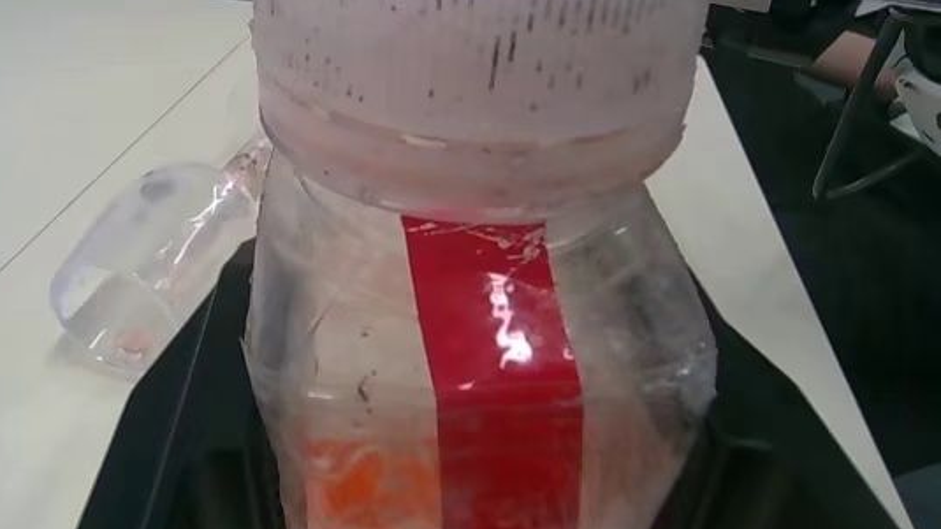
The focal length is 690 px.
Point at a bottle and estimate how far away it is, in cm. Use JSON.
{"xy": [445, 464], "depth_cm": 5.9}
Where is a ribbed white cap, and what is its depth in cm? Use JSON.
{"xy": [505, 74], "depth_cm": 5.4}
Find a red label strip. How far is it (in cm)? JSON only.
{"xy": [493, 329], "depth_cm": 5.7}
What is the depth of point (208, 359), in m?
0.065
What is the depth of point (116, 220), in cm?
31.2
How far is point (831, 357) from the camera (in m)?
0.295
